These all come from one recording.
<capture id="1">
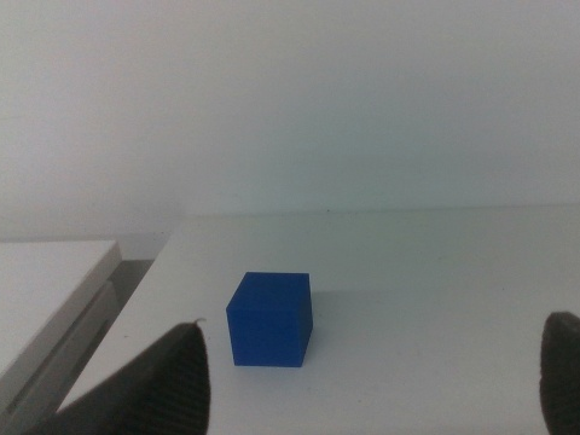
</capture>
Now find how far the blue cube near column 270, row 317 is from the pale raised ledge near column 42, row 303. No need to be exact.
24 cm.
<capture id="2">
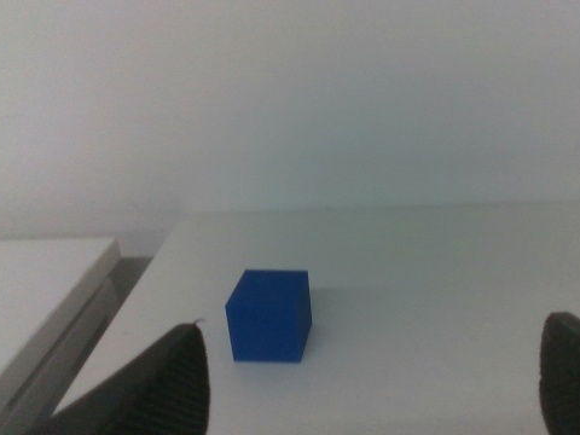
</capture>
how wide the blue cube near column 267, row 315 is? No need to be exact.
6 cm.
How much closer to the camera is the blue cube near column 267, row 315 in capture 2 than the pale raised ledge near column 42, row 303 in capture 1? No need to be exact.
10 cm.
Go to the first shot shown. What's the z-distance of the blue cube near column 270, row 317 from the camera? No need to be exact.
38 cm.
